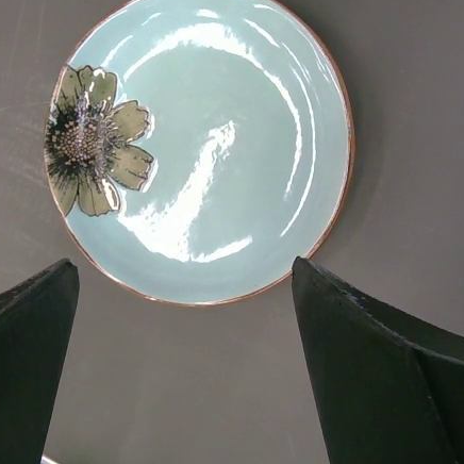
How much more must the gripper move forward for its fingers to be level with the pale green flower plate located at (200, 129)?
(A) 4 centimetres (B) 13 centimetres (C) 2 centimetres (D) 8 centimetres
B
